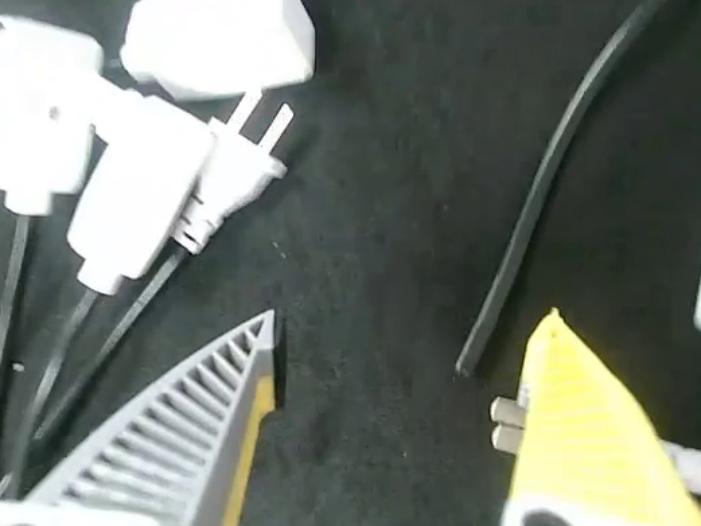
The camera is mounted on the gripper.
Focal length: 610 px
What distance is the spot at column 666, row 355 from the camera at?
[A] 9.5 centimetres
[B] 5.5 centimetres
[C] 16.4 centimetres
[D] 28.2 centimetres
C
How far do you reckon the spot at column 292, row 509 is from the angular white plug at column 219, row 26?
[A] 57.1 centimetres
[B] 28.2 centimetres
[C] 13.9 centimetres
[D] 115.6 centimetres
C
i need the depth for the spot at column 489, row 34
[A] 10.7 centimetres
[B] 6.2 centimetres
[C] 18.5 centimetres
C
